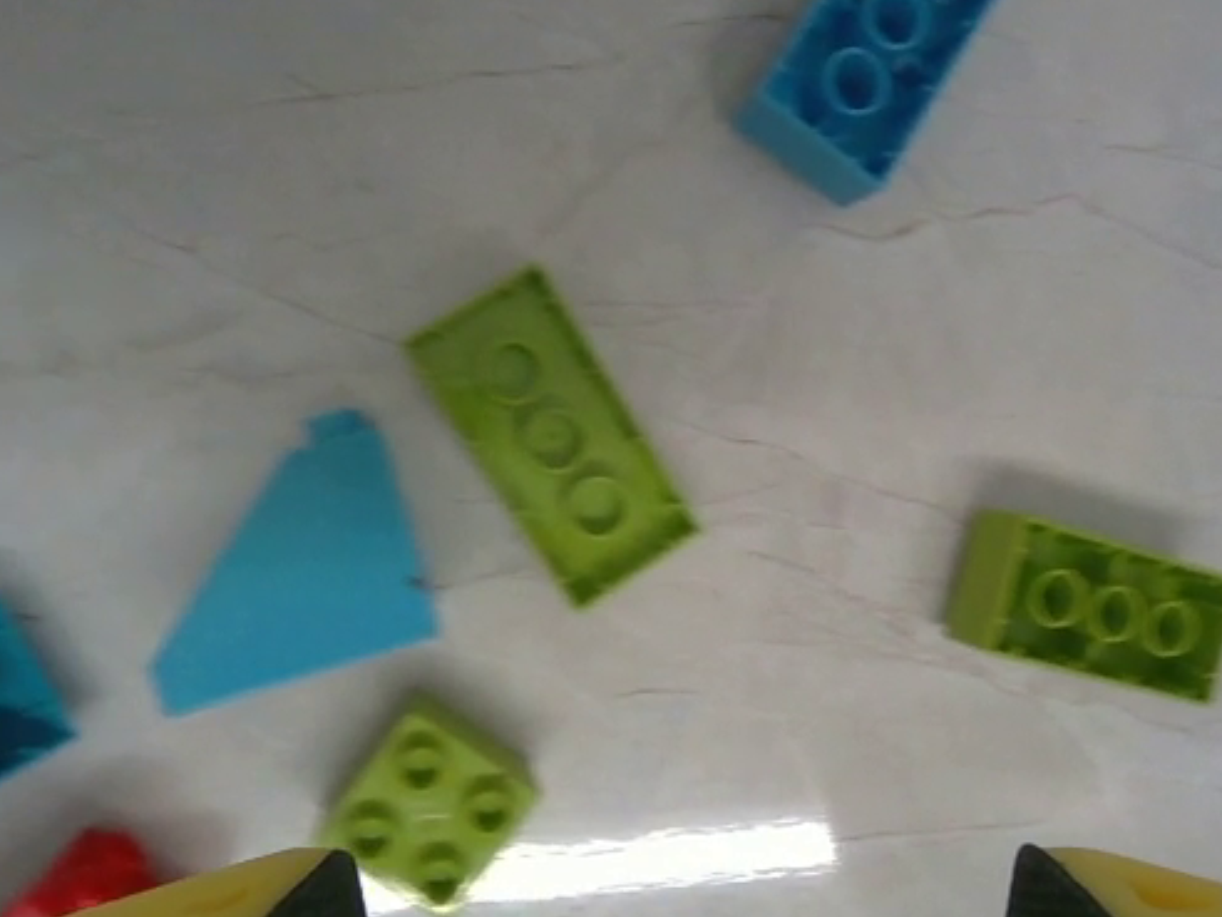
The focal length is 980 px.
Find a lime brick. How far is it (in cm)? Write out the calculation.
Location: (512, 374)
Endpoints: (470, 305), (632, 569)
Apparent size = √((632 − 470)² + (569 − 305)²) = 310 px
Actual size ≈ 6.1 cm
Depth = focal length × actual size / apparent size = 980 × 6.1 / 310 = 19.3 cm
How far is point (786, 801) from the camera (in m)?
0.23
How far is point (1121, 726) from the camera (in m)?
0.25
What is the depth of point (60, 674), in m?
0.18
